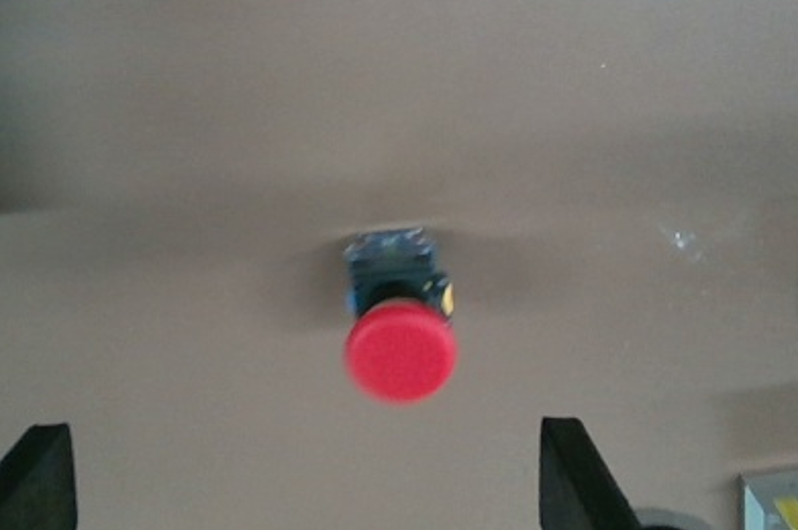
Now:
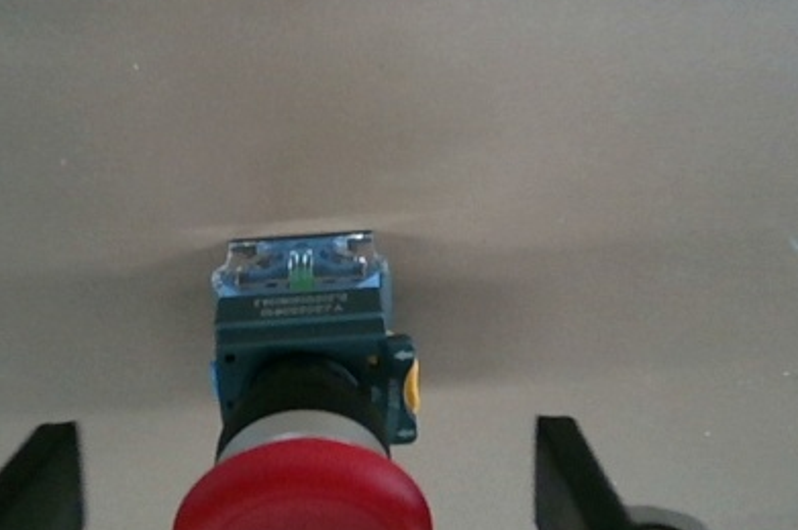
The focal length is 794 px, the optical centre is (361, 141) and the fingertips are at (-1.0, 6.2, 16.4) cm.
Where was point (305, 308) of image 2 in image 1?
[394, 263]
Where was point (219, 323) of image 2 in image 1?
[352, 270]
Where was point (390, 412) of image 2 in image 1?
[437, 307]
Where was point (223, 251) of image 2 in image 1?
[348, 240]
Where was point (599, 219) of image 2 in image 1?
[549, 218]
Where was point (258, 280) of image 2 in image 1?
[368, 252]
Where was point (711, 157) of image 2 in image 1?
[608, 182]
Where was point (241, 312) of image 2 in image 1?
[362, 265]
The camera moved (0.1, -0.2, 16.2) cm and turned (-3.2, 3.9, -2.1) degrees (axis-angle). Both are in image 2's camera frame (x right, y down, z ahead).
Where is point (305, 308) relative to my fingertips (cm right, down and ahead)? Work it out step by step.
Same point in image 1: (394, 263)
Lens distortion: small
Corrected for the turn = (394, 263) rotated by (3.2, -3.9, 2.1) degrees = (336, 218)
Shift in y = 218 − 308 = -90 px
Pixels from centre = 218 − 141 = 77 px
Depth = (focal length × move down − pixels from centre × move ahead) ÷ shift = (794 × (-0.2) − 77 × 16.2) ÷ (-90) = (-158.8 − 1247.4) ÷ (-90) = -1406.2 ÷ (-90) = 15.6 cm
Right of the camera = (x − centre x) × depth ÷ focal length = (305 − 361) × 15.6 ÷ 794 = -1.1 cm
Down from the camera = (y − centre y) × depth ÷ focal length = (308 − 141) × 15.6 ÷ 794 = 3.3 cm
From the fingertips = (right, down, depth) − fingertips = (-1.1, 3.3, 15.6) − (-1.0, 6.2, 16.4) = (-0.1, -2.9, -0.8) cm
If I closed now, would that point be between the fingertips? no
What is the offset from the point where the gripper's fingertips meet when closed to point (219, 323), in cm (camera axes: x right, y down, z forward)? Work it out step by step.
Same point in image 1: (352, 270)
Lens distortion: small
Corrected for the turn = (352, 270) rotated by (3.2, -3.9, 2.1) degrees = (294, 224)
Shift in y = 224 − 323 = -99 px
Pixels from centre = 224 − 141 = 83 px
Depth = (focal length × move down − pixels from centre × move ahead) ÷ shift = (794 × (-0.2) − 83 × 16.2) ÷ (-99) = (-158.8 − 1344.6) ÷ (-99) = -1503.4 ÷ (-99) = 15.2 cm
Right of the camera = (x − centre x) × depth ÷ focal length = (219 − 361) × 15.2 ÷ 794 = -2.7 cm
Down from the camera = (y − centre y) × depth ÷ focal length = (323 − 141) × 15.2 ÷ 794 = 3.5 cm
From the fingertips = (right, down, depth) − fingertips = (-2.7, 3.5, 15.2) − (-1.0, 6.2, 16.4) = (-1.7, -2.7, -1.2) cm
If I closed now, would that point be between the fingertips? no
